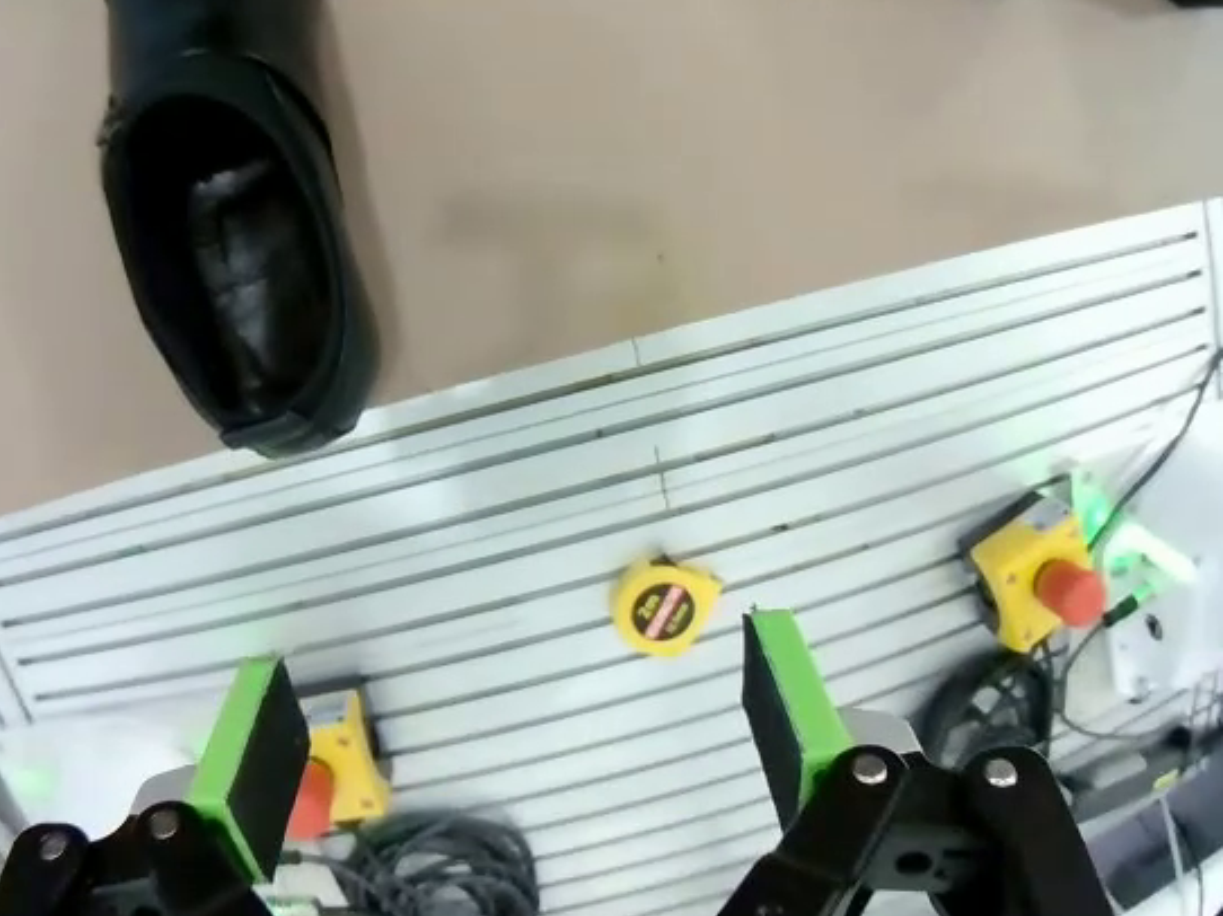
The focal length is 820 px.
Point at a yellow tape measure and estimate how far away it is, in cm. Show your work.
Location: (664, 603)
Opposite edges: (639, 654), (679, 562)
Size in the image = √((679 - 639)² + (654 - 562)²) = 100 px
Actual size ≈ 6.3 cm
Depth = focal length × actual size / size in the image = 820 × 6.3 / 100 = 51.7 cm
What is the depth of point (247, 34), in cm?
22.9
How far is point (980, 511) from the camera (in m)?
0.503
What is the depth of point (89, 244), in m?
0.313
